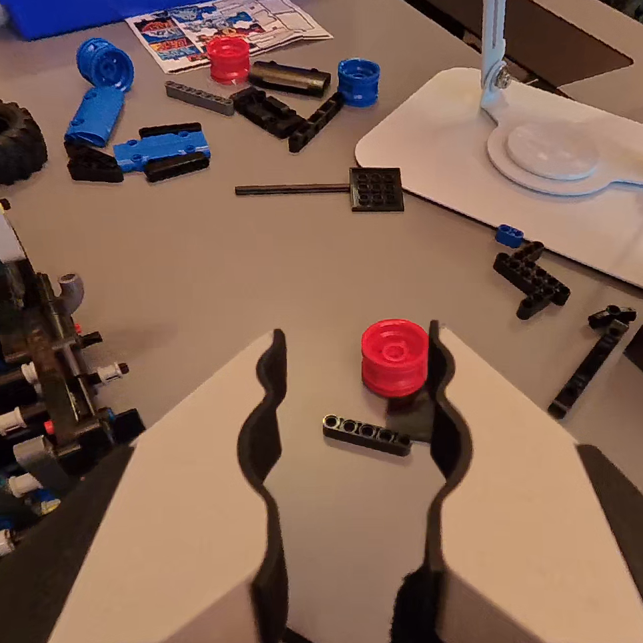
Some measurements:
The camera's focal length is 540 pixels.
Question: is the camera less than 80 centimetres away from the thin axle seen at (294, 189)
(Y/N)
Answer: Y

Question: From the camera's point of view, which is nearer: the white stand seen at (549, 175) or the short black beam seen at (367, 435)?
Answer: The short black beam

Question: How much more distant than the surface at (529, 484) is the surface at (569, 267)?
Answer: 22.2 centimetres

